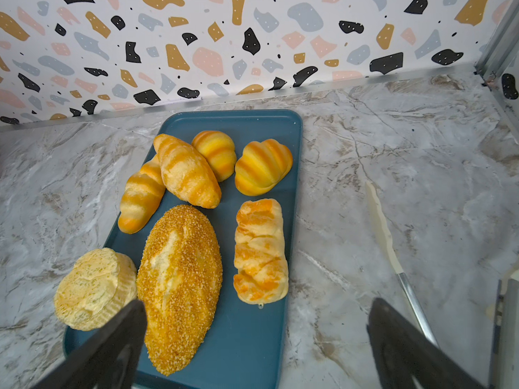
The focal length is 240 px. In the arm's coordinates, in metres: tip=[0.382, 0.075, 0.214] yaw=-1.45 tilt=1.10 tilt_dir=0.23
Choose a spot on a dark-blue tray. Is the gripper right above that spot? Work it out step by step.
Dark-blue tray: pixel (237, 357)
Spot straight below the gripper: (293, 339)
Gap right in the image ~ -0.059 m
Gap up in the image ~ -0.014 m
Image right, in the arm's axes = (cos(yaw), sin(yaw)) = (cos(-1.45), sin(-1.45)) = (0.121, -0.993)
Image up, in the arm's axes = (-sin(yaw), cos(yaw)) = (0.993, 0.121)
Move = gap right * image right + gap up * image up = -0.059 * (0.121, -0.993) + (-0.014) * (0.993, 0.121) = (-0.021, 0.057) m
New position = tip + move = (0.382, 0.075) + (-0.021, 0.057) = (0.361, 0.132) m
Distance to move = sqrt((-0.021)**2 + 0.057**2) = 0.061 m
Lined up (within 0.02 m)? 0.061 >= 0.02, so no
